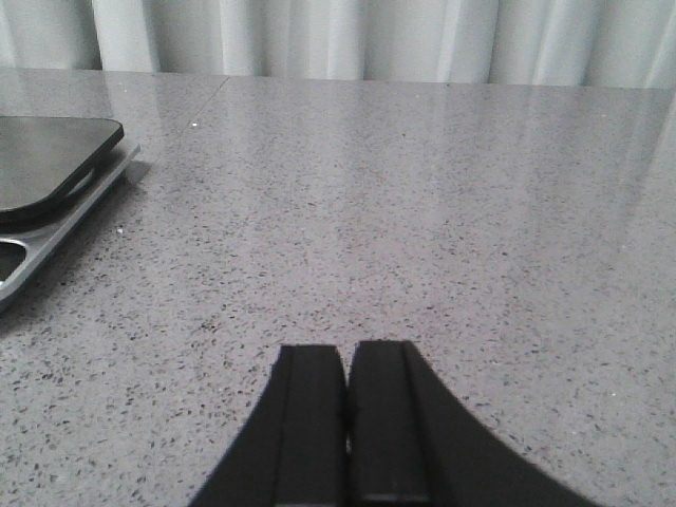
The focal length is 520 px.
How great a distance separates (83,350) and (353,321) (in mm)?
119

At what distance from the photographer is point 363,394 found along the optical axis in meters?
0.09

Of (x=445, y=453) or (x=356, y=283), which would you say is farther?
(x=356, y=283)

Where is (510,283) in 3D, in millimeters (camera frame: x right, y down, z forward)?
(94, 23, 278)

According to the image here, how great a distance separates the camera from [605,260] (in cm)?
30.1

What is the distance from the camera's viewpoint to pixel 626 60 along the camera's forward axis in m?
0.67

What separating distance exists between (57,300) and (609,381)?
25.3cm

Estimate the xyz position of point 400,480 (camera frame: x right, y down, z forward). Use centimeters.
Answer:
(0.9, 3.3, 7.3)

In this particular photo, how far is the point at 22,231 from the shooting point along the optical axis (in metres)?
0.26

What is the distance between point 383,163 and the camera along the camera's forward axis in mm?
421

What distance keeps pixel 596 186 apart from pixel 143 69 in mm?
545

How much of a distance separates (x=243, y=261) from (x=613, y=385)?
0.613ft

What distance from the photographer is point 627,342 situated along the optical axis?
0.24m

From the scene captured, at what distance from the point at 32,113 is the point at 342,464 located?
0.54 meters

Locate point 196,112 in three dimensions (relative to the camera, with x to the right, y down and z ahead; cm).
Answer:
(-13.8, -12.9, 52.4)

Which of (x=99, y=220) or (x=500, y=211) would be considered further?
(x=500, y=211)

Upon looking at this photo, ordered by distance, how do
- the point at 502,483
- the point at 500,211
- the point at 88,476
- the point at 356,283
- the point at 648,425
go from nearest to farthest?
1. the point at 502,483
2. the point at 88,476
3. the point at 648,425
4. the point at 356,283
5. the point at 500,211

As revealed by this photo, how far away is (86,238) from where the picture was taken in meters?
0.30

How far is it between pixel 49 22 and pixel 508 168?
0.57m

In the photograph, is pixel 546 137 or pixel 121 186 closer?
pixel 121 186

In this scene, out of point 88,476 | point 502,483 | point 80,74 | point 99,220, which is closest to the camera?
point 502,483

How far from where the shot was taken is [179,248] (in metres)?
0.30

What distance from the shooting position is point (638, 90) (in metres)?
0.65
